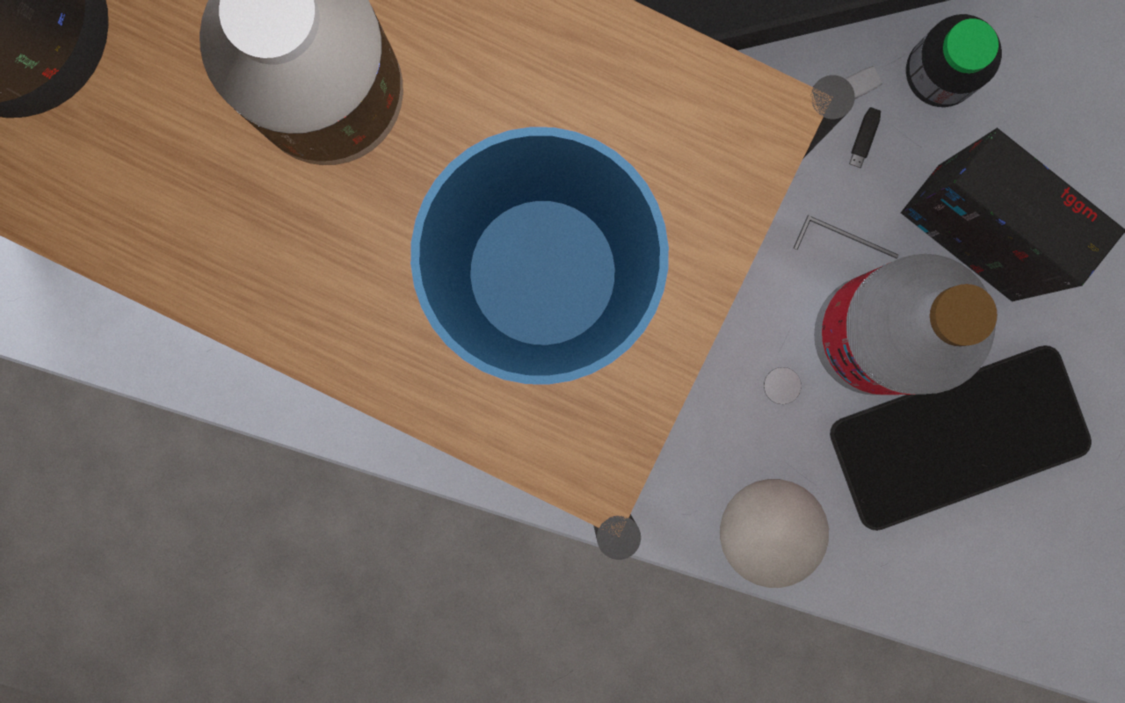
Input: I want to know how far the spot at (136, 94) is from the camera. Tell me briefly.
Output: Close to 0.82 m.
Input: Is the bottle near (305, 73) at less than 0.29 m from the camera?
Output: no
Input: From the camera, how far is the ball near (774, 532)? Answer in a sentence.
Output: The ball near (774, 532) sits about 1.24 m away.
